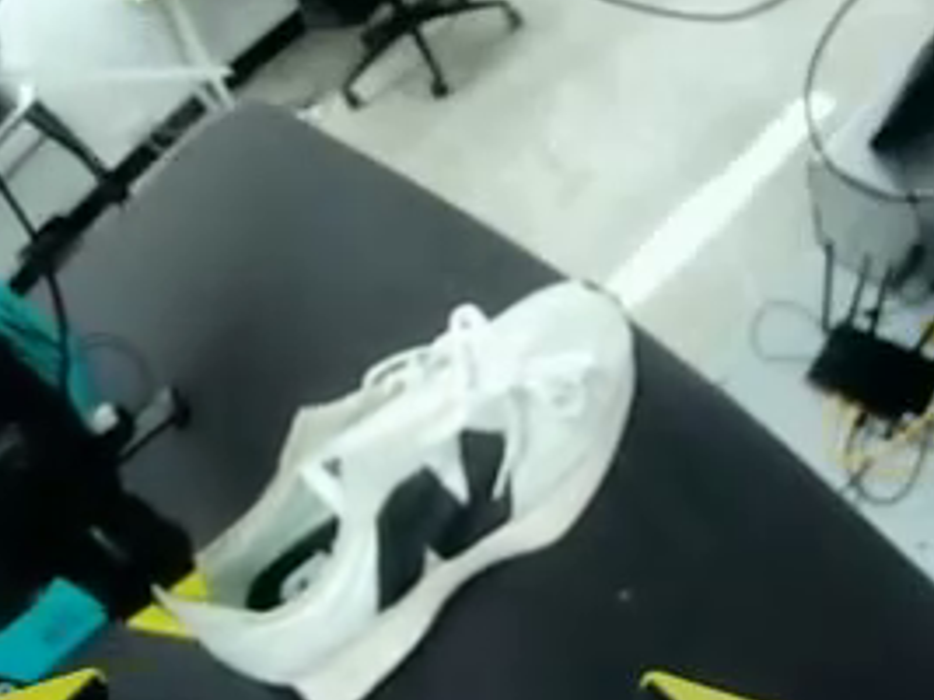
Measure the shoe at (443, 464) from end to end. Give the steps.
True size ~ 27.9 cm
Edge pixels: (214, 654), (624, 316)
Apparent size = sqrt((624 - 214)**2 + (654 - 316)**2) = 531 px
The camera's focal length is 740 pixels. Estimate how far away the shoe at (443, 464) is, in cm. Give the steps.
Depth = focal length * true size / apparent size = 740 * 27.9 / 531 = 38.9 cm
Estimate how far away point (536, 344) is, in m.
0.387
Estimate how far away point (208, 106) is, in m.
3.110
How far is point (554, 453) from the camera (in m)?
0.374
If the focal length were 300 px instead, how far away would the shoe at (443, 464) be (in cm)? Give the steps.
Depth = focal length * true size / apparent size = 300 * 27.9 / 531 = 15.8 cm
